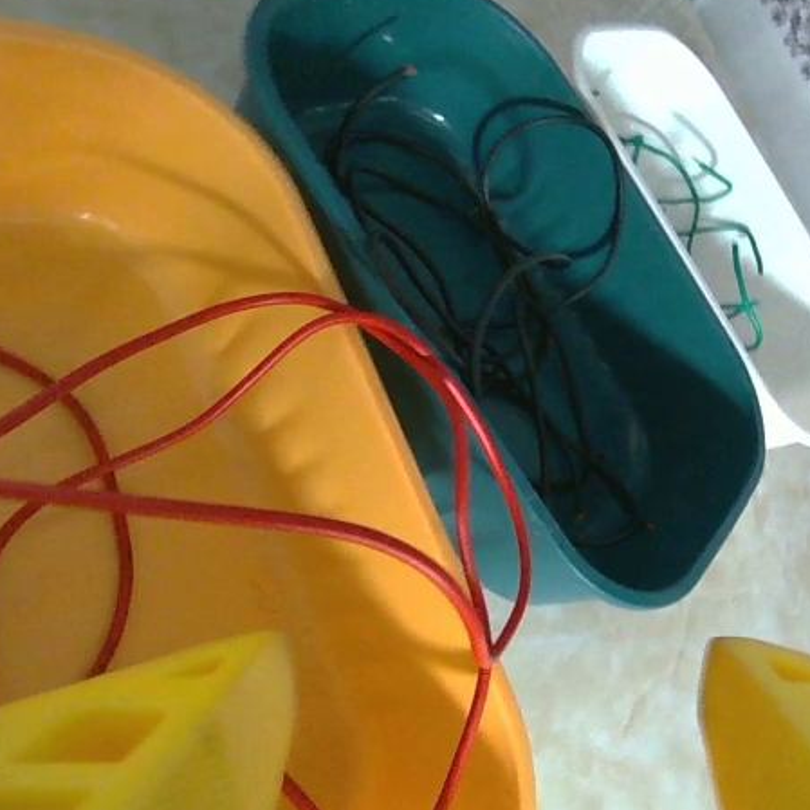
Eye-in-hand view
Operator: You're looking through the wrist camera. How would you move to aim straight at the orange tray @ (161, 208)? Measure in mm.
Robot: 103 millimetres to the left and 33 millimetres up
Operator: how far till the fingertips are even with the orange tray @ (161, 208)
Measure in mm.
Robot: 152 millimetres
